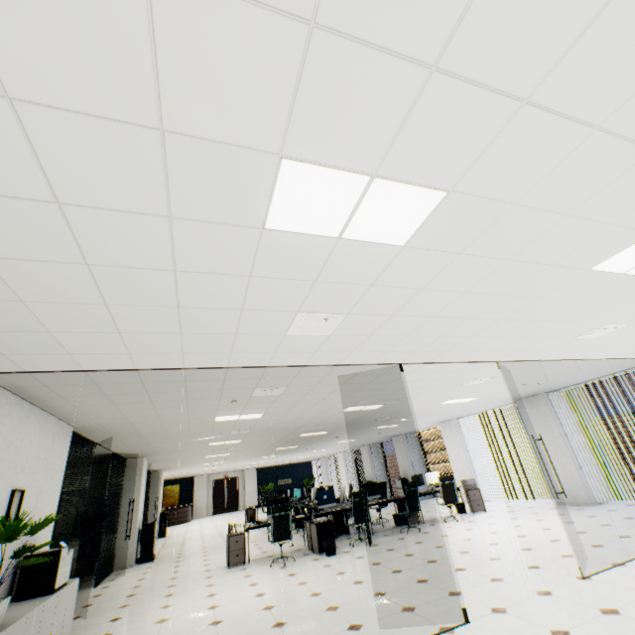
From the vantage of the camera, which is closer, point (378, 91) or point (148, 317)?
point (378, 91)

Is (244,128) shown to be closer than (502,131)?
Yes

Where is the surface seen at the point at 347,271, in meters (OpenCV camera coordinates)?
(0.23, -0.35, 2.42)

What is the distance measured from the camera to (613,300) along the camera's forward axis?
3678 millimetres

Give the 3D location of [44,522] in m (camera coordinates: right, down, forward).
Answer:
(-3.02, 2.26, 3.51)

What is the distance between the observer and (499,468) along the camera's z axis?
71.6 meters

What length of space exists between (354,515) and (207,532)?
416 inches

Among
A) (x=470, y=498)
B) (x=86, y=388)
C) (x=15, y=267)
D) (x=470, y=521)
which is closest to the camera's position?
(x=15, y=267)

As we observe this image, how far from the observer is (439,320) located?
3537 millimetres

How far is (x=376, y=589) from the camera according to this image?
15.8 ft

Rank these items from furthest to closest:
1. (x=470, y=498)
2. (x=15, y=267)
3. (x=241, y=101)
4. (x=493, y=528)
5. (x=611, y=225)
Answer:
(x=470, y=498)
(x=493, y=528)
(x=611, y=225)
(x=15, y=267)
(x=241, y=101)

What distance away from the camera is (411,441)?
16328 millimetres

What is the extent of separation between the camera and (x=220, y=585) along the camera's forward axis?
6211 mm

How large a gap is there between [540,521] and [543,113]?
9.40m

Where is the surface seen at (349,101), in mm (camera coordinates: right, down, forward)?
(133, -892, 1312)

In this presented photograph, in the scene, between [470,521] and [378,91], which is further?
[470,521]

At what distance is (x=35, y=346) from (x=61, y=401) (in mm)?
1941

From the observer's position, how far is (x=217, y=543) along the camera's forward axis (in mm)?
11375

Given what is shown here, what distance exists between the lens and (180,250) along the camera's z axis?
1971mm

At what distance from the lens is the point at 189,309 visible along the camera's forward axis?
2.60m

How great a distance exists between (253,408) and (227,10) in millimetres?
6003

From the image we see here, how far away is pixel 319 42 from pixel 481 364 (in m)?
5.59

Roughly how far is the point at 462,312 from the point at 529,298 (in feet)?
2.21
